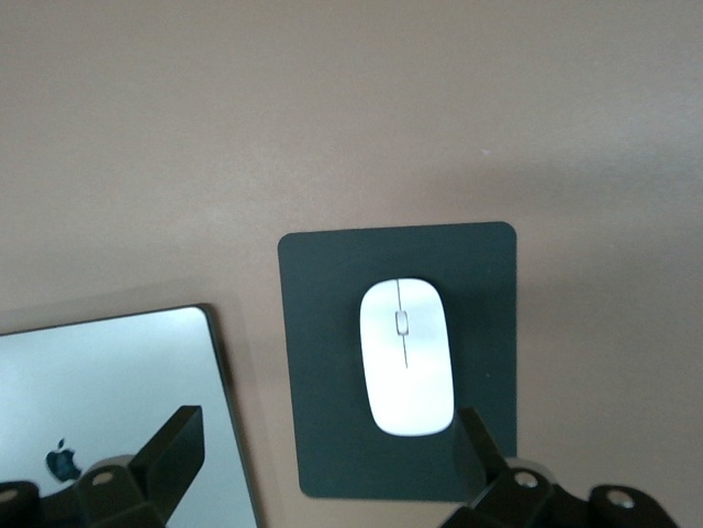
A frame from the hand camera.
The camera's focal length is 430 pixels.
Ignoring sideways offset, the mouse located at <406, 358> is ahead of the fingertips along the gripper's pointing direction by 0.119 m.
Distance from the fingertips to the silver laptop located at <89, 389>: 0.258 m.
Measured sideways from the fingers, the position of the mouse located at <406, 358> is 0.045 m right.
